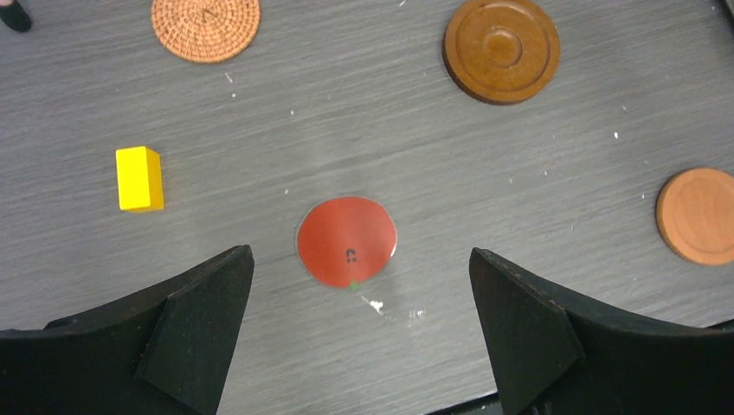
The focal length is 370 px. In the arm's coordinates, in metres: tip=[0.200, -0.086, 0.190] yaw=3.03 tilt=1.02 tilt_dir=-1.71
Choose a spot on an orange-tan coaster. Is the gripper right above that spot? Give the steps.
Orange-tan coaster: at (697, 194)
Spot straight below the gripper: (354, 259)
Offset right in the image: about 0.319 m
Offset up in the image: about 0.058 m
Image right, in the arm's axes = (cos(yaw), sin(yaw)) = (cos(3.03), sin(3.03)) = (-0.994, 0.111)
Image up, in the arm's axes = (-sin(yaw), cos(yaw)) = (-0.111, -0.994)
Move = offset right * image right + offset up * image up = 0.319 * (-0.994, 0.111) + 0.058 * (-0.111, -0.994) = (-0.324, -0.022) m
New position = tip + move = (0.200, -0.086) + (-0.324, -0.022) = (-0.124, -0.108) m
Distance to move = sqrt((-0.324)^2 + (-0.022)^2) = 0.325 m
Lined up (within 0.02 m)? 0.325 >= 0.02, so no
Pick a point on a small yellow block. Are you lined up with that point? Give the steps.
Small yellow block: at (138, 160)
Spot straight below the gripper: (354, 259)
Offset right in the image: about -0.177 m
Offset up in the image: about 0.080 m
Image right, in the arm's axes = (cos(yaw), sin(yaw)) = (cos(3.03), sin(3.03)) = (-0.994, 0.111)
Image up, in the arm's axes = (-sin(yaw), cos(yaw)) = (-0.111, -0.994)
Move = offset right * image right + offset up * image up = -0.177 * (-0.994, 0.111) + 0.080 * (-0.111, -0.994) = (0.167, -0.099) m
New position = tip + move = (0.200, -0.086) + (0.167, -0.099) = (0.367, -0.185) m
Distance to move = sqrt(0.167^2 + (-0.099)^2) = 0.194 m
Lined up (within 0.02 m)? 0.194 >= 0.02, so no
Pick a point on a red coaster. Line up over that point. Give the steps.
Red coaster: at (347, 233)
Spot straight below the gripper: (354, 259)
Offset right in the image: about -0.006 m
Offset up in the image: about 0.023 m
Image right, in the arm's axes = (cos(yaw), sin(yaw)) = (cos(3.03), sin(3.03)) = (-0.994, 0.111)
Image up, in the arm's axes = (-sin(yaw), cos(yaw)) = (-0.111, -0.994)
Move = offset right * image right + offset up * image up = -0.006 * (-0.994, 0.111) + 0.023 * (-0.111, -0.994) = (0.003, -0.024) m
New position = tip + move = (0.200, -0.086) + (0.003, -0.024) = (0.203, -0.110) m
Distance to move = sqrt(0.003^2 + (-0.024)^2) = 0.024 m
Lined up already (within 0.02 m)? 0.024 >= 0.02, so no
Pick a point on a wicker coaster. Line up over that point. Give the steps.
Wicker coaster: at (205, 29)
Spot straight below the gripper: (354, 259)
Offset right in the image: about -0.137 m
Offset up in the image: about 0.209 m
Image right, in the arm's axes = (cos(yaw), sin(yaw)) = (cos(3.03), sin(3.03)) = (-0.994, 0.111)
Image up, in the arm's axes = (-sin(yaw), cos(yaw)) = (-0.111, -0.994)
Move = offset right * image right + offset up * image up = -0.137 * (-0.994, 0.111) + 0.209 * (-0.111, -0.994) = (0.113, -0.223) m
New position = tip + move = (0.200, -0.086) + (0.113, -0.223) = (0.313, -0.309) m
Distance to move = sqrt(0.113^2 + (-0.223)^2) = 0.250 m
Lined up already (within 0.02 m)? 0.250 >= 0.02, so no
